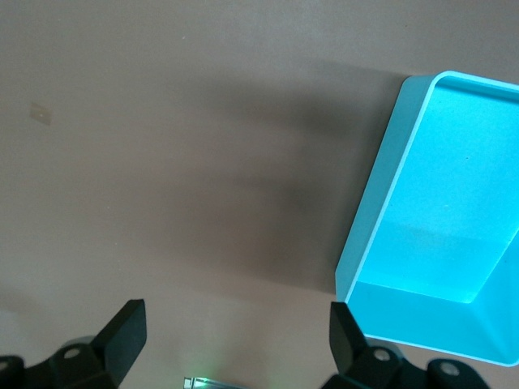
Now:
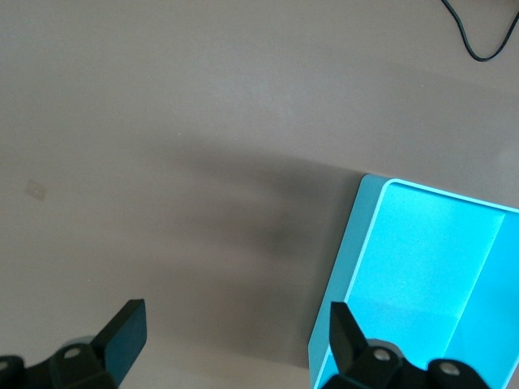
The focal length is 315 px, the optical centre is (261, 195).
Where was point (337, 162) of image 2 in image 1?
[373, 63]
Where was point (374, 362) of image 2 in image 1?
on the gripper
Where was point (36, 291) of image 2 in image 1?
[60, 219]
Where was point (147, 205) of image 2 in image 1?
[156, 125]
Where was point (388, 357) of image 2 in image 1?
on the gripper
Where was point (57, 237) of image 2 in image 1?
[70, 163]
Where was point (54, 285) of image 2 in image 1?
[76, 213]
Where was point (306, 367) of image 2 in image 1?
[333, 293]
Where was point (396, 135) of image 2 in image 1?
[452, 22]
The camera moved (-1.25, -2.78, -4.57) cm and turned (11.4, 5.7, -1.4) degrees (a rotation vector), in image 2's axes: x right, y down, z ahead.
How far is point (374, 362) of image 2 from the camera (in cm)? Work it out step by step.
Same point in image 1: it moves with the camera, so can't triangulate
Estimated depth ≈ 10.1 cm
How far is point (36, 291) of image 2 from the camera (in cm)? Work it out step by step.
Same point in image 1: (60, 219)
Lens distortion: small
Without the rotation = (60, 219) rotated by (-11.4, -5.7, 1.4) degrees = (3, 282)
Parallax in x = 3 - 36 = -33 px
Pixels from centre = 3 - 261 = -258 px
Depth = (focal length × move right - pixels from centre × move ahead) / parallax = (315 × (-1.25) - (-258) × (-4.57)) / (-33) = (-393.75 - 1179.06) / (-33) = -1572.81 / (-33) = 47.7 cm
